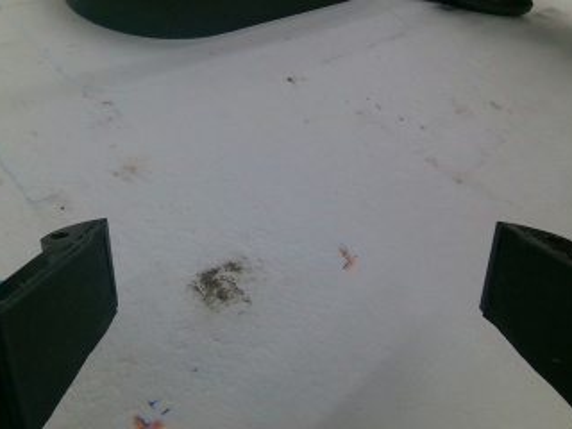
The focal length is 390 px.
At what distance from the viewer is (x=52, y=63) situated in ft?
0.736

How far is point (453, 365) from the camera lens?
150 mm

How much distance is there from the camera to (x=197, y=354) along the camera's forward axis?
0.133 metres

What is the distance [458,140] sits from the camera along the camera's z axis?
249 millimetres

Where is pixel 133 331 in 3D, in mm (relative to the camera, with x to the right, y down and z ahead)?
(-54, 41, 134)

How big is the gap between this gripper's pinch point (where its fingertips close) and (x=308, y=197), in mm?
80

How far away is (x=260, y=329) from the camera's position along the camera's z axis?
14.4cm

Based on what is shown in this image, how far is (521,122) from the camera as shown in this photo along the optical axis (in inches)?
10.89

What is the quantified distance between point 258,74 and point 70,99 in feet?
0.381

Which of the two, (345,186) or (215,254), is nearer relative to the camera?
(215,254)

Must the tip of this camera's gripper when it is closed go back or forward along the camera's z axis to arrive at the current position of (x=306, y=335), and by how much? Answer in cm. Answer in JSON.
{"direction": "forward", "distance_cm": 3.2}

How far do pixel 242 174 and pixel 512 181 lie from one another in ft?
0.512

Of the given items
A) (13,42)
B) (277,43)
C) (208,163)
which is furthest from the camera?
(277,43)

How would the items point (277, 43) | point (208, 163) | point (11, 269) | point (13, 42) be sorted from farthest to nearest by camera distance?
1. point (277, 43)
2. point (13, 42)
3. point (208, 163)
4. point (11, 269)

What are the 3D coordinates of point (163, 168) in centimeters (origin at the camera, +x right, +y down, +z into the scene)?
(-6.0, -2.2, 18.6)

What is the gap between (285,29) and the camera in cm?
30.5

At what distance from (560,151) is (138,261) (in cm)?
26.7

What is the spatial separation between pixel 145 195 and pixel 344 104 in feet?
0.466

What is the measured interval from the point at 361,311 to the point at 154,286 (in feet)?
0.270

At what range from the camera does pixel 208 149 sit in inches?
7.92

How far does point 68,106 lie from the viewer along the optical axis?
202mm

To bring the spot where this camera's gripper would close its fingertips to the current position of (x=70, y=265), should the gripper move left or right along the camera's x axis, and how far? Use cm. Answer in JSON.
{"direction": "left", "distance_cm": 4.3}

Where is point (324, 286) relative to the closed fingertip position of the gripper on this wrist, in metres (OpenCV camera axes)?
(0.014, 0.022, 0.048)

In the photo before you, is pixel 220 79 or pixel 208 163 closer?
pixel 208 163

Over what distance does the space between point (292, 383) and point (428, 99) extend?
0.219 m

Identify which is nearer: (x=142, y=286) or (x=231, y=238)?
(x=142, y=286)

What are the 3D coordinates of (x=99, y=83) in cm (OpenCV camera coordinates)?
(-11.0, -7.7, 22.0)
